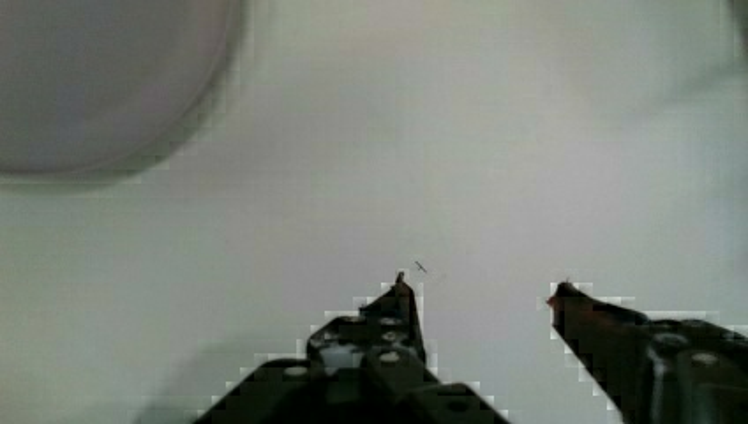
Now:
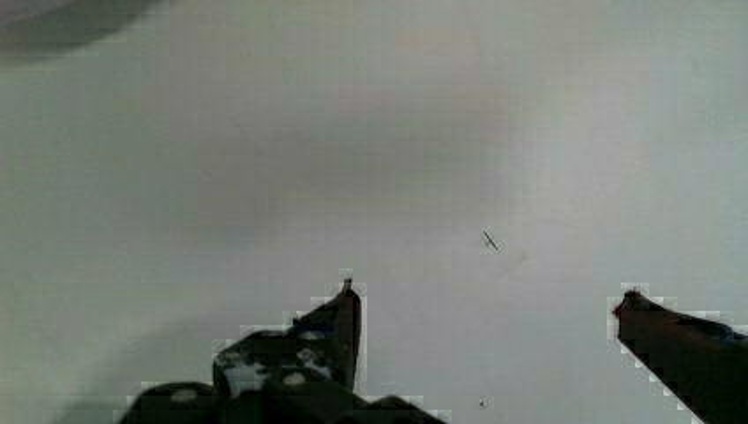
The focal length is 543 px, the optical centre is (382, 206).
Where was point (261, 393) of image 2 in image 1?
on the gripper
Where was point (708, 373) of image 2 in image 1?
on the gripper
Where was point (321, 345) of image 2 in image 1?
on the gripper
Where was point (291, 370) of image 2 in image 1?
on the gripper
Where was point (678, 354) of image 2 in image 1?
on the gripper
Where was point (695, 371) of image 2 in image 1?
on the gripper
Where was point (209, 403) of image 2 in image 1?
on the gripper
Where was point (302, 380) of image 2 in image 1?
on the gripper
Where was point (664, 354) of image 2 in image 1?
on the gripper
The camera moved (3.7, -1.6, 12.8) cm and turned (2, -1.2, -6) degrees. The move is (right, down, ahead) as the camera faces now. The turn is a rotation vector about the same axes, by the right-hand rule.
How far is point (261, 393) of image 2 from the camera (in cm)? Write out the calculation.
In image 1: it moves with the camera, so can't triangulate
Depth ≈ 10.0 cm
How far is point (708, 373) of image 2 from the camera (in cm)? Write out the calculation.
In image 1: it moves with the camera, so can't triangulate
Depth ≈ 12.7 cm
